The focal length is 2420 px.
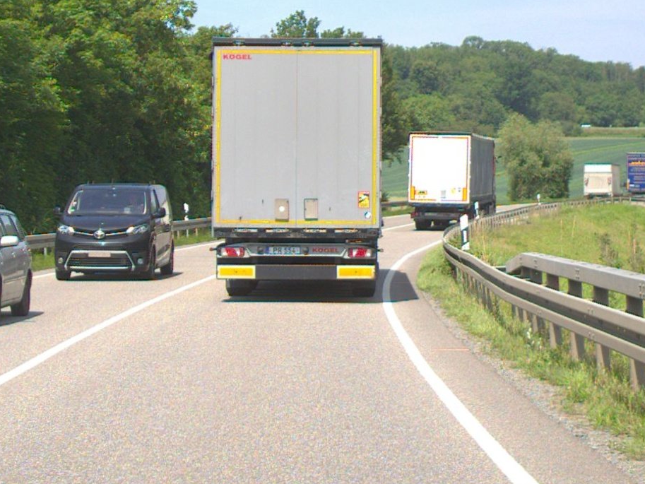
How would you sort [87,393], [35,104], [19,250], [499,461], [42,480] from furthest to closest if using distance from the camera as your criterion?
[35,104] > [19,250] > [87,393] > [499,461] > [42,480]

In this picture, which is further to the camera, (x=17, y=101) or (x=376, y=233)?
(x=17, y=101)

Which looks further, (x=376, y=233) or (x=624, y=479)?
(x=376, y=233)

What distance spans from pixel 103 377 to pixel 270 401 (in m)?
2.85

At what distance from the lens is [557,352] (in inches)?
983

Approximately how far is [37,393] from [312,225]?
54.3 feet

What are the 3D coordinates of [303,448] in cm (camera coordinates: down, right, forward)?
(130, -12, 1534)

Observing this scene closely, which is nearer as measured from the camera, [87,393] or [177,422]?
[177,422]

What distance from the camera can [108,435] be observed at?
15934 mm

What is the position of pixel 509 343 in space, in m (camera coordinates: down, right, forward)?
(1.12, 2.09, 27.06)

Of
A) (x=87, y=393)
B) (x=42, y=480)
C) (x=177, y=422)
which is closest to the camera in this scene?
(x=42, y=480)

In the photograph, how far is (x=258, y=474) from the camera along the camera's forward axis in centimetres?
1375

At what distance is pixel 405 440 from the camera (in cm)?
1582

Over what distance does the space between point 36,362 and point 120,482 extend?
1000 cm

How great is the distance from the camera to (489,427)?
16.9m

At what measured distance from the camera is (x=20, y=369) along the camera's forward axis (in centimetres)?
2212

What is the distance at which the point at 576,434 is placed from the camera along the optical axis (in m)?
16.3

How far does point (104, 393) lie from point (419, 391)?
2.65 m

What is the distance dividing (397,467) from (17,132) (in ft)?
186

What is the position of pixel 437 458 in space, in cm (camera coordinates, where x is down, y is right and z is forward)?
(131, 70, 1474)

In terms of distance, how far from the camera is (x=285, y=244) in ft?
126

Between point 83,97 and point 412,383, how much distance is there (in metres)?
51.2

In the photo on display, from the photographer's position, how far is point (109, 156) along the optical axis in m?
79.8
